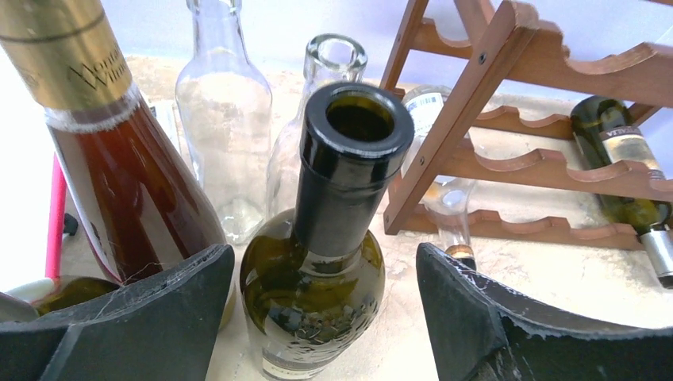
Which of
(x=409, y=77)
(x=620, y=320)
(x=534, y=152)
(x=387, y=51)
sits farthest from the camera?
(x=409, y=77)

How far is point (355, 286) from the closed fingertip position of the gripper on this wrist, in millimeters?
22

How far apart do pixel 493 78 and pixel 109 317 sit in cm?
24.7

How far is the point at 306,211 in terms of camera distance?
0.113m

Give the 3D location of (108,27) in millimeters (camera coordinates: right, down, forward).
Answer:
(-72, -51, 104)

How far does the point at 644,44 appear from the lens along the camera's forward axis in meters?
0.231

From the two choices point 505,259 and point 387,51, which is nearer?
point 505,259

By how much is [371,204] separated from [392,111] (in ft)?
0.093

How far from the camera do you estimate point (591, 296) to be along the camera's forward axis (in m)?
0.417

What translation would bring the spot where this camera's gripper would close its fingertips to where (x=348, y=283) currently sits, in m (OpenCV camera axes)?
(0.011, 0.015, 0.002)

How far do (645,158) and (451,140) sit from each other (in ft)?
1.211

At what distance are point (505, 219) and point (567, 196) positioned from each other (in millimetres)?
131

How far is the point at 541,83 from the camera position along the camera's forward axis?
0.781 ft

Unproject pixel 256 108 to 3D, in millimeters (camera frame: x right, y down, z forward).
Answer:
(-60, -61, 242)

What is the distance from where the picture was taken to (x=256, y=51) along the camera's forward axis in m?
0.533

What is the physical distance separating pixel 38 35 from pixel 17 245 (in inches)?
13.60

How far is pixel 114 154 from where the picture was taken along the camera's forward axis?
12.8cm

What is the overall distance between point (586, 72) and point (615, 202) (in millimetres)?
336

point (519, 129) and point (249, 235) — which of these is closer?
point (249, 235)

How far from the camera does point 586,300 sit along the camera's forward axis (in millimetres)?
413

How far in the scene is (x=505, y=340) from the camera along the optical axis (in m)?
0.068

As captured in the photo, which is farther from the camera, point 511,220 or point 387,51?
point 387,51

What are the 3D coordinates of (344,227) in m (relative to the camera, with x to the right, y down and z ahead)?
(0.001, 0.011, 0.112)

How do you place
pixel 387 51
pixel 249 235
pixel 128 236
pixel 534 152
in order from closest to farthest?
pixel 128 236, pixel 534 152, pixel 249 235, pixel 387 51

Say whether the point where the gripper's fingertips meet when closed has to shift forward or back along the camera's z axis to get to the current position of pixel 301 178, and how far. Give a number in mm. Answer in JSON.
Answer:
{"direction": "back", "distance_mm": 43}

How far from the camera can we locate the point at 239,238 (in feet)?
1.197

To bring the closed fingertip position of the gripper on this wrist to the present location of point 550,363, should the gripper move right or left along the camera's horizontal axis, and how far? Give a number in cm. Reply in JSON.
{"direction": "right", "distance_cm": 4.1}
